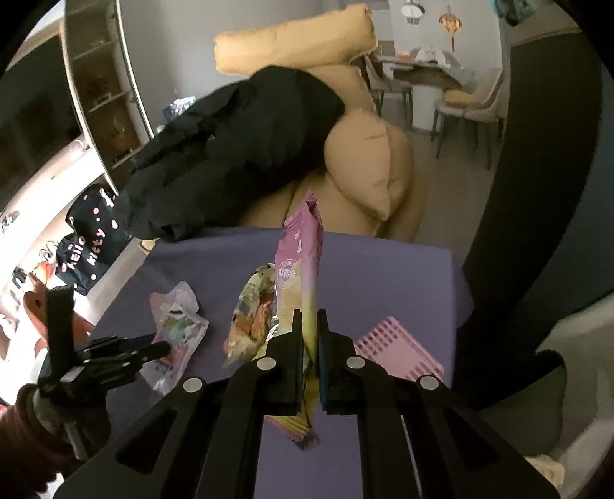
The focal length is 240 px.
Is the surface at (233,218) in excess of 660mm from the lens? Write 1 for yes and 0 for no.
0

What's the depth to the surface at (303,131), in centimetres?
47.2cm

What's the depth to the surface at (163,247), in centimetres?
41.6cm

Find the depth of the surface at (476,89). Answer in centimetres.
124.0cm

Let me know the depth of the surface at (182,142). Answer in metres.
0.529m

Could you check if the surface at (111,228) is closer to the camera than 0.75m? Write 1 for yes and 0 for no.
0

